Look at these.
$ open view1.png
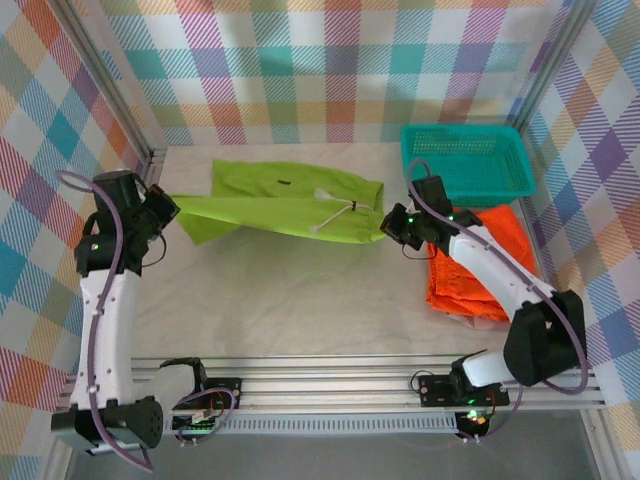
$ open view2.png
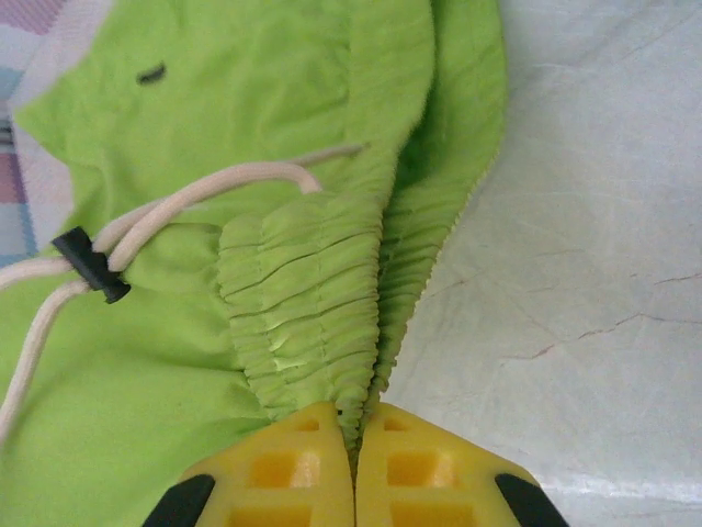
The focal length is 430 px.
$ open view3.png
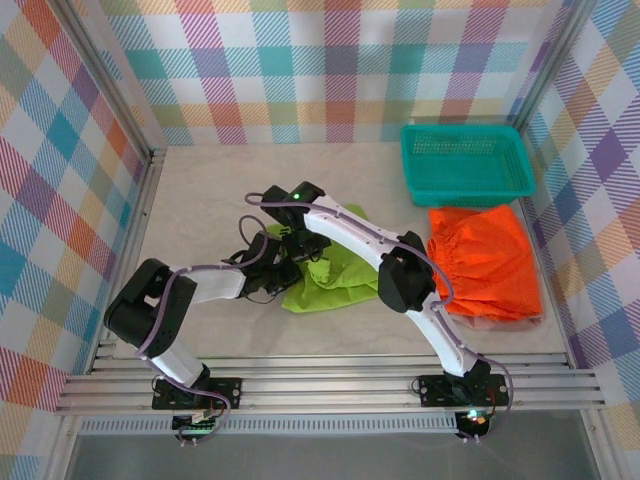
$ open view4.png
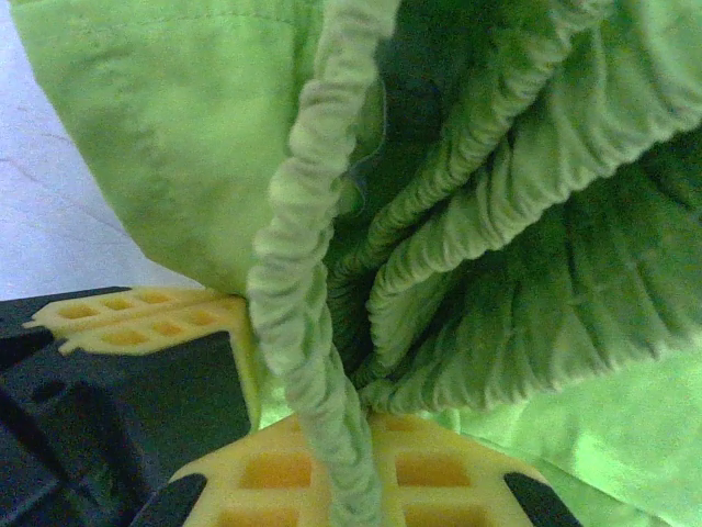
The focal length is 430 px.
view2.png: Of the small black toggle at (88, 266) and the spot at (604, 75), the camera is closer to the small black toggle at (88, 266).
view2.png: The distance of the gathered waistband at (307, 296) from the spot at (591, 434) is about 17.8cm.
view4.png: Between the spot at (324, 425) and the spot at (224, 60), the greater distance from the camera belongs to the spot at (224, 60).
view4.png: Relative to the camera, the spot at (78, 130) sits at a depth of 9.7cm.
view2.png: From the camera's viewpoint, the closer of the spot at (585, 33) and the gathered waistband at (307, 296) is the gathered waistband at (307, 296).
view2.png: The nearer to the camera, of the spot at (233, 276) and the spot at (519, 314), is the spot at (233, 276).
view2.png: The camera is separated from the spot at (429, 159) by 23.2cm.
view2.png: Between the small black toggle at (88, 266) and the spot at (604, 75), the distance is 21.6cm.
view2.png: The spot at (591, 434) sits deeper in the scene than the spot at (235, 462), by 13.9cm.
